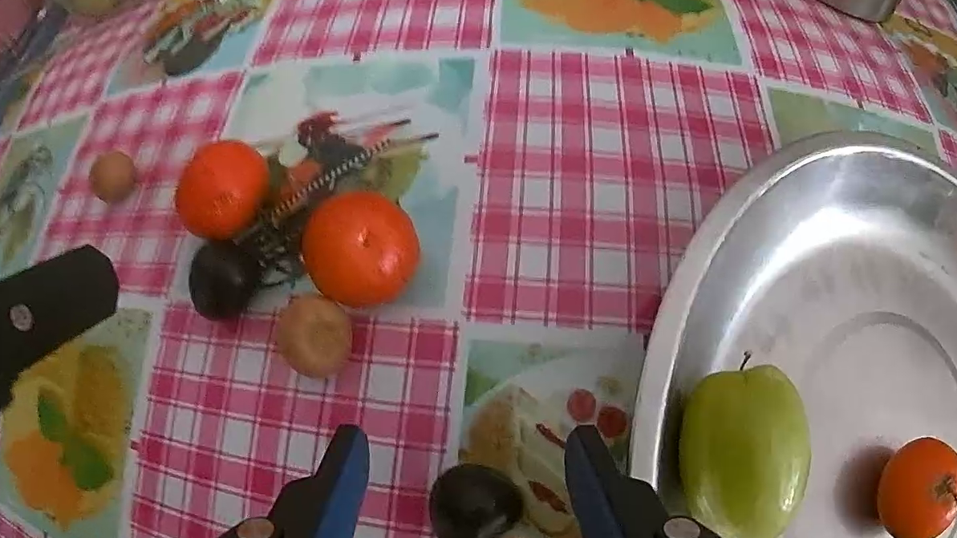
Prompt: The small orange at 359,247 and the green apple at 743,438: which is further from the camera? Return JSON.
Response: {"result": "small orange"}

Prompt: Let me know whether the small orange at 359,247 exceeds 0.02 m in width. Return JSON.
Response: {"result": true}

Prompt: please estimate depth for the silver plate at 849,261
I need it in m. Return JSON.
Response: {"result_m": 0.145}

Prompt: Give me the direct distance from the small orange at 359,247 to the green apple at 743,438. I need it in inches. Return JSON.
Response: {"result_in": 4.6}

